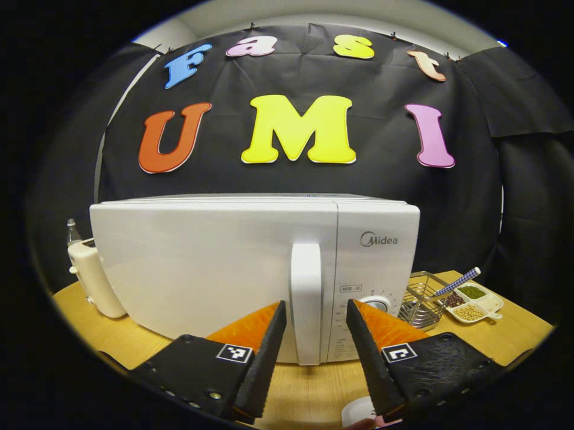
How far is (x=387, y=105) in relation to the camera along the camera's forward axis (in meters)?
0.51

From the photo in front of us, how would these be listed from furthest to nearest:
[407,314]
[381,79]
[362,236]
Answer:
1. [381,79]
2. [407,314]
3. [362,236]

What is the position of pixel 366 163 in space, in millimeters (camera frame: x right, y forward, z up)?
(242, 540, 187)

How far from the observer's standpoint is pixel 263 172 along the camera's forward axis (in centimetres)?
56.5

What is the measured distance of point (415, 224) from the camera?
0.442ft

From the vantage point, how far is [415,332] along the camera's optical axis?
0.217 ft

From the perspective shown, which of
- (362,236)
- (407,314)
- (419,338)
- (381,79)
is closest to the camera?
(419,338)

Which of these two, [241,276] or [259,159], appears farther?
[259,159]

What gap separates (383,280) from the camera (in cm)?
14.5

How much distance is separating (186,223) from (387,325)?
17.2cm

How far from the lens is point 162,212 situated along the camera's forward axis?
0.496 feet

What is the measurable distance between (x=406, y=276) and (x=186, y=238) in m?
0.20

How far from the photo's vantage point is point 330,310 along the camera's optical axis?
15.4 centimetres

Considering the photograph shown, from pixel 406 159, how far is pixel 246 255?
2.022ft

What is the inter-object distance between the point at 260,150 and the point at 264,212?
1.560 feet

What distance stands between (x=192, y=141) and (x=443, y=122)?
0.94m

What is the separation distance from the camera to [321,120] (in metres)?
0.54

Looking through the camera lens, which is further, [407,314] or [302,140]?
[302,140]

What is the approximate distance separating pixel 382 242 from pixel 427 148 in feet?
2.03

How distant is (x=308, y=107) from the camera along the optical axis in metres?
0.54

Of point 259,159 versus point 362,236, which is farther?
point 259,159

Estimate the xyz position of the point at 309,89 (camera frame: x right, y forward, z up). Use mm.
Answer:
(54, 532, 499)

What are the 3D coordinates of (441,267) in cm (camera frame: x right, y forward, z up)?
(59.6, 54.0, -24.1)
